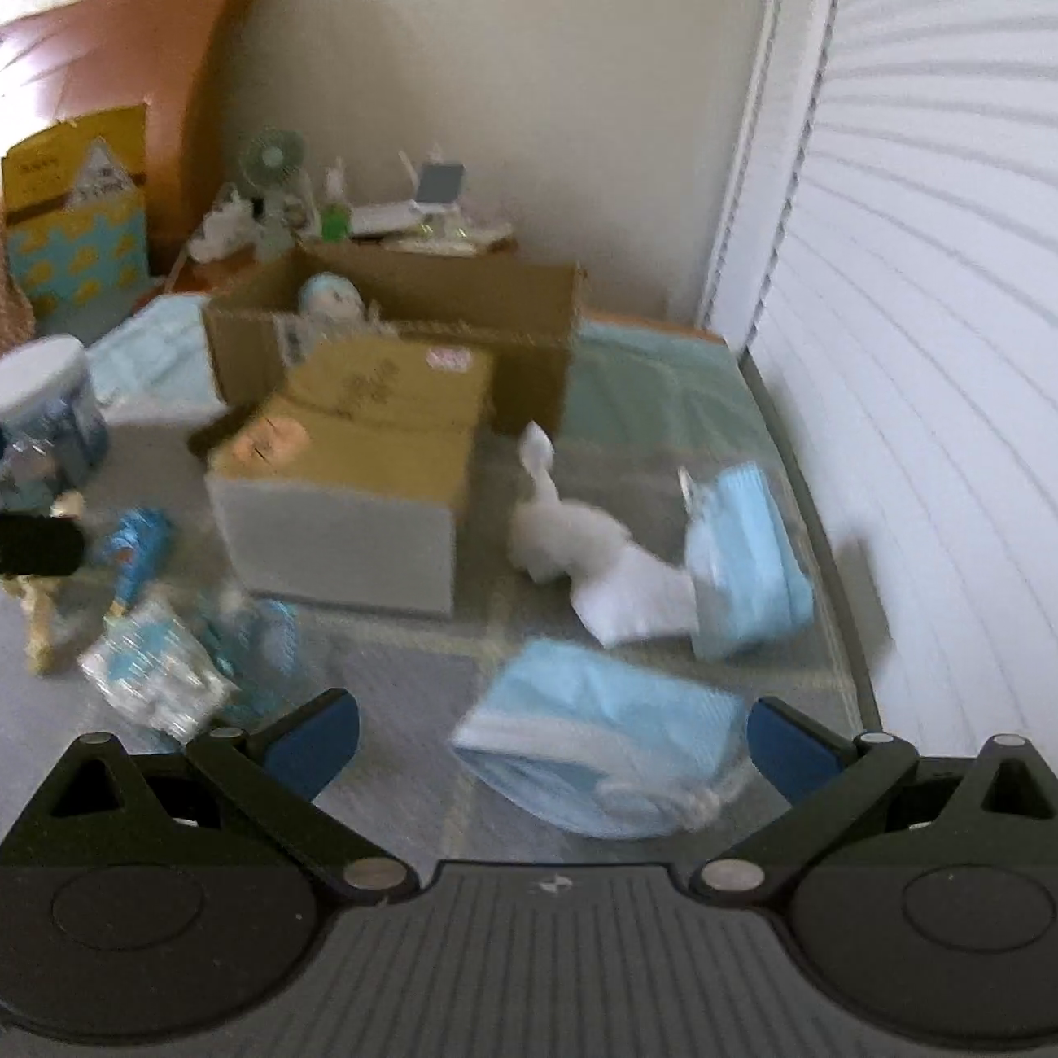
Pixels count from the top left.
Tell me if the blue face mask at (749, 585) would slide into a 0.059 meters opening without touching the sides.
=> yes
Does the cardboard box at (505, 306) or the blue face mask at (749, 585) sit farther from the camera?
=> Farther: the cardboard box
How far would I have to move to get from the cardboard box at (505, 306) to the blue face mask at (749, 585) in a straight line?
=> ~28 centimeters
